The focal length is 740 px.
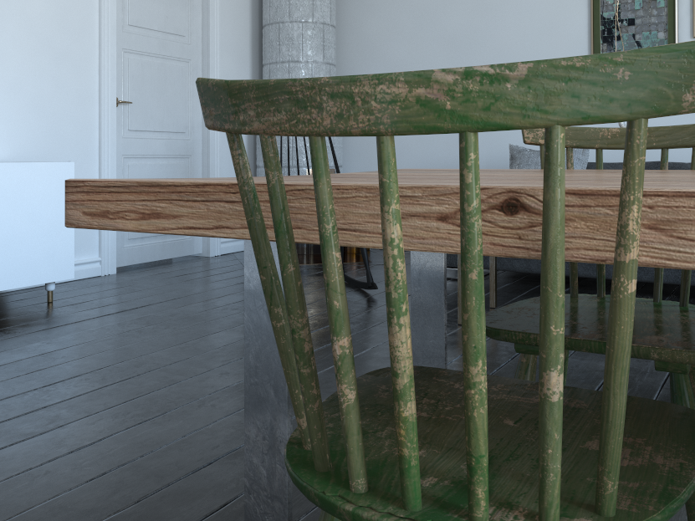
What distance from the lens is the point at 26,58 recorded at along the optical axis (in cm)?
411

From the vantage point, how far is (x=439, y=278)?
5.34ft

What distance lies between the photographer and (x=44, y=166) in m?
3.66

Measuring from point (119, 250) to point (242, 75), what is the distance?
1.81 meters

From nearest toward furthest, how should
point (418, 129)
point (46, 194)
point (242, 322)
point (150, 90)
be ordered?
point (418, 129), point (242, 322), point (46, 194), point (150, 90)

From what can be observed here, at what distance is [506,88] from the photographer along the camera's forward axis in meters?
0.53

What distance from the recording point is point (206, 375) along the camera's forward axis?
2613 mm

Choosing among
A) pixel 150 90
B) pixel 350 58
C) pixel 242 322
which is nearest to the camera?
pixel 242 322

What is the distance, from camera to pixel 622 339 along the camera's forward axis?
59cm

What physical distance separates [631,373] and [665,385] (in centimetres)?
14

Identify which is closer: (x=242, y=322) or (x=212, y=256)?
(x=242, y=322)

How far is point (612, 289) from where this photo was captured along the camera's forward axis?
58cm

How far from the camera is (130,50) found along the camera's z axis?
4846 millimetres

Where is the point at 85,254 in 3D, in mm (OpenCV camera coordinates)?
(-1642, -38, 4640)

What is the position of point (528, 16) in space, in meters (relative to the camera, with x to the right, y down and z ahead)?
(1.34, -1.79, 5.24)

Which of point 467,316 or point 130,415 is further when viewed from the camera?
point 130,415

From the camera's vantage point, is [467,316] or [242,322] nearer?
[467,316]

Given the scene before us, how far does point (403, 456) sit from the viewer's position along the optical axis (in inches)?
25.6

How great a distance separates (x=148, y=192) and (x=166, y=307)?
9.80 ft

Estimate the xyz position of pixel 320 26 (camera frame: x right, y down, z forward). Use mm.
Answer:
(-211, -1842, 5633)

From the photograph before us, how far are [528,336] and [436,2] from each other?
480cm

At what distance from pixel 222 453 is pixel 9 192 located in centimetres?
219

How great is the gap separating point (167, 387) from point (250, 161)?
12.3ft
